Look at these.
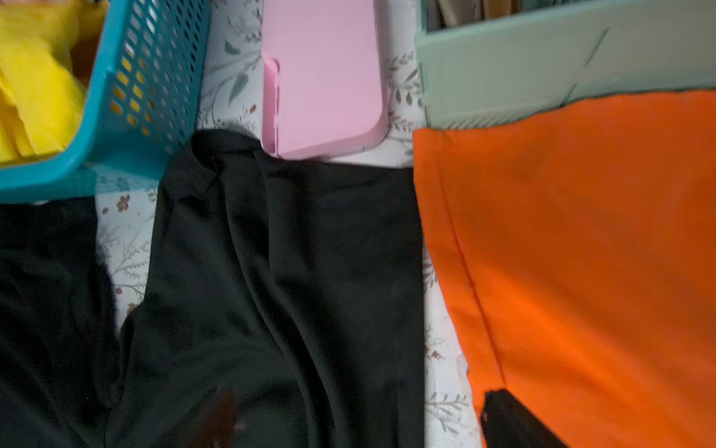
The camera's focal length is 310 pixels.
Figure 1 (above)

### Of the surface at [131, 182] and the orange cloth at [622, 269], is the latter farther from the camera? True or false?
false

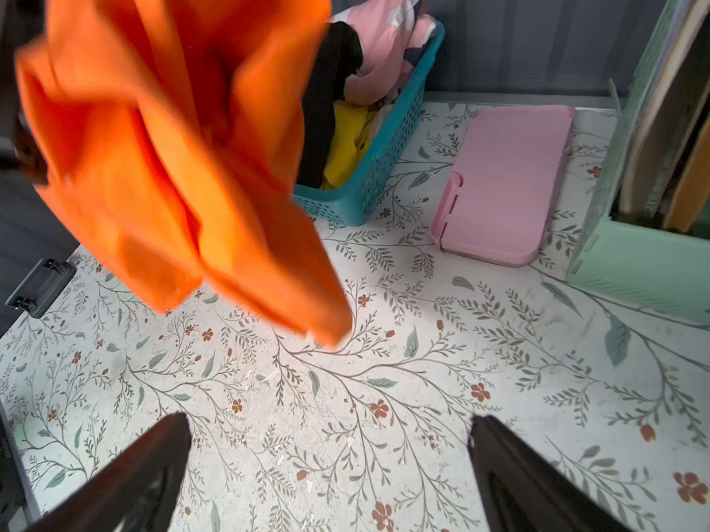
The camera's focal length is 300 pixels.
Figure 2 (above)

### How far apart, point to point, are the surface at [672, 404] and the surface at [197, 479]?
around 422 mm

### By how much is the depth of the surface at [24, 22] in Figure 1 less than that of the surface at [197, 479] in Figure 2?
114 mm

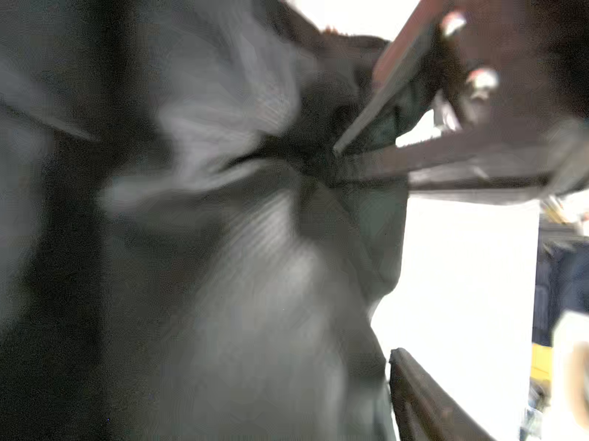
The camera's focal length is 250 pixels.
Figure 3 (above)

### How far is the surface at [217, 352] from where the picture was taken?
around 64 mm

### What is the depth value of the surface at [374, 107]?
around 91 mm

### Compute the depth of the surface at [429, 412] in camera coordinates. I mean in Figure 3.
around 62 mm

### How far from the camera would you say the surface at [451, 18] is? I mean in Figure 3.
around 64 mm

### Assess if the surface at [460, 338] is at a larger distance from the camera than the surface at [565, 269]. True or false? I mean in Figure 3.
false

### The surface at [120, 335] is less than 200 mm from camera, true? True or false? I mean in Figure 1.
false

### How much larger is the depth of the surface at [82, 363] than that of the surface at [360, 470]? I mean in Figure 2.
around 162 mm

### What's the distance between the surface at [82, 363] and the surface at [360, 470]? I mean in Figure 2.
around 462 mm

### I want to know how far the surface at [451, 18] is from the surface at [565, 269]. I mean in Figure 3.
around 962 mm

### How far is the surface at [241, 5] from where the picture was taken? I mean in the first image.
around 325 mm

